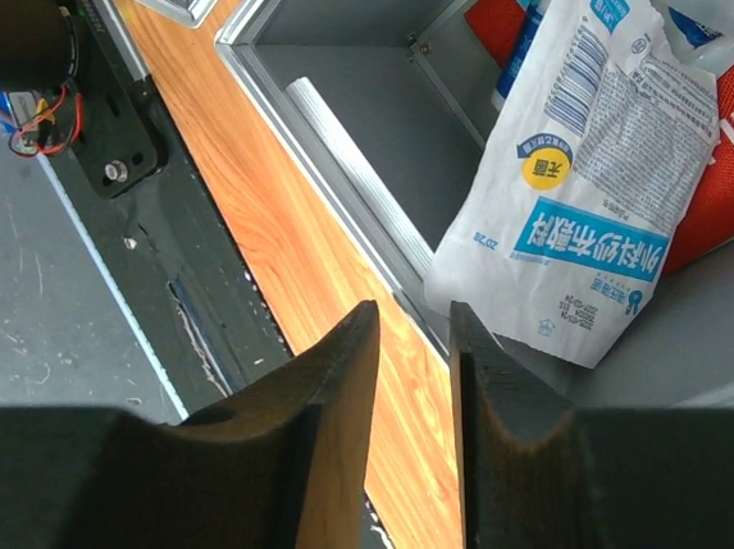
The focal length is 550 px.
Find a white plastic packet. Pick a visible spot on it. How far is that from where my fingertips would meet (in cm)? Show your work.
Where the fingertips would meet: pixel (413, 311), depth ≈ 14.9 cm
White plastic packet: pixel (605, 136), depth ≈ 16.8 cm
Ahead = object depth − fingertip depth = 16.8 − 14.9 = 1.9 cm
Right of the fingertips ≈ 5.8 cm
Down from the fingertips ≈ -5.1 cm
Distance = √(ahead² + right² + down²) = √(1.9² + 5.8² + (-5.1)²) = 8.0 cm
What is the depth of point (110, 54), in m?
0.323
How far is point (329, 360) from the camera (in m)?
0.098
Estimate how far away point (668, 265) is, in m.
0.227
